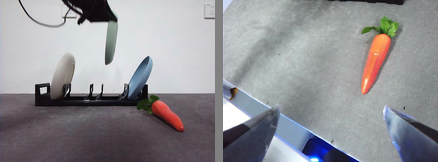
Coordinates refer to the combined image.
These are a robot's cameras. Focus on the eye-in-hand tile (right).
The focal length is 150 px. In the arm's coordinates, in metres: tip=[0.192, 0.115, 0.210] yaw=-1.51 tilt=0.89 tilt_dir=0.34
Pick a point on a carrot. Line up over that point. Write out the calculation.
Carrot: at (375, 62)
Going straight down, the gripper lands at: (364, 137)
Gap right in the picture ≈ 0.043 m
Gap up in the picture ≈ 0.147 m
Picture right, in the arm's axes = (cos(yaw), sin(yaw)) = (cos(-1.51), sin(-1.51)) = (0.061, -0.998)
Picture up, in the arm's axes = (-sin(yaw), cos(yaw)) = (0.998, 0.061)
Move = gap right × picture right + gap up × picture up = 0.043 × (0.061, -0.998) + 0.147 × (0.998, 0.061) = (0.149, -0.034) m
Goal = tip + move = (0.192, 0.115) + (0.149, -0.034) = (0.341, 0.081) m
Distance to move = √(0.149² + (-0.034)²) = 0.153 m
Lined up before moving (within 0.02 m)? 0.153 ≥ 0.02, so no
